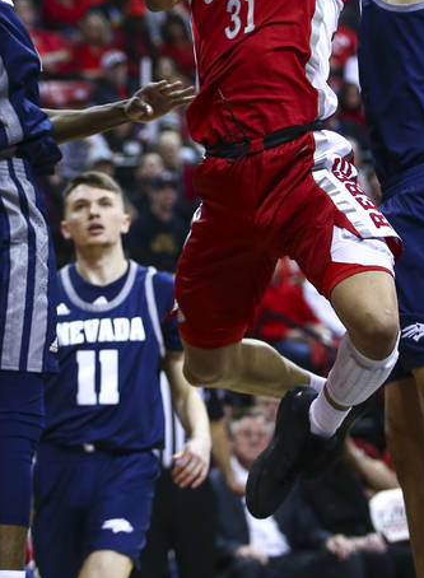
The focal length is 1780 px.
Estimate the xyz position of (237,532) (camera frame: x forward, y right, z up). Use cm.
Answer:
(1015, 15, -137)

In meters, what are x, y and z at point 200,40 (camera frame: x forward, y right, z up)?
(5.60, -0.04, 0.79)

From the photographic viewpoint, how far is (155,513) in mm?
9064

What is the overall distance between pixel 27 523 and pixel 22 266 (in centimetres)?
79

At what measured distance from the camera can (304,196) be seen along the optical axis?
17.3ft

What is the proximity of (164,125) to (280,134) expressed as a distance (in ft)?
24.2

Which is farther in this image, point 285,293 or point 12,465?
point 285,293

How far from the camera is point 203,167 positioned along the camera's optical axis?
5.41 meters

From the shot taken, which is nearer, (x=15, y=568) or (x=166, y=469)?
(x=15, y=568)

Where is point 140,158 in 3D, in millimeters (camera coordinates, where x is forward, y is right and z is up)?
(11946, -479, 875)

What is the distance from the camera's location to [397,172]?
5681mm

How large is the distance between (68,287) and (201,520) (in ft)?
6.31

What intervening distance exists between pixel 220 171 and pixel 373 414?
584cm

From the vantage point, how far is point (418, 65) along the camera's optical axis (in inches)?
220

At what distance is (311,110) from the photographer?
5436mm

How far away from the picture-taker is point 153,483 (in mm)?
7674

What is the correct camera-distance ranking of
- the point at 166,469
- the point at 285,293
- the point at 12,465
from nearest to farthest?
the point at 12,465 < the point at 166,469 < the point at 285,293

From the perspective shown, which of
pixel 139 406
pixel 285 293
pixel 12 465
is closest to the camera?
pixel 12 465

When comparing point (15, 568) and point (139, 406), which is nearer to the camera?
point (15, 568)

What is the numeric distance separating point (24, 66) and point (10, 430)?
3.62 ft

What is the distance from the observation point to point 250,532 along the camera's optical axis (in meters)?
10.3

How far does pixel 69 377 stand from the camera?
7560 mm

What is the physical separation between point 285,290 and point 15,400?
6.35 metres
